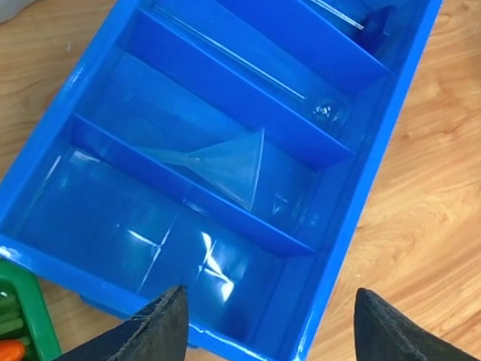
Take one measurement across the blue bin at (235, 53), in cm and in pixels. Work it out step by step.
True size ≈ 19.8 cm
Edge pixels: (76, 67), (371, 180)
Size in the image = √((371 - 76)² + (180 - 67)²) = 316 px
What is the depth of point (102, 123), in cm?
33.9
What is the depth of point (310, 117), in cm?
40.7
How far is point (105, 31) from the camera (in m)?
0.268
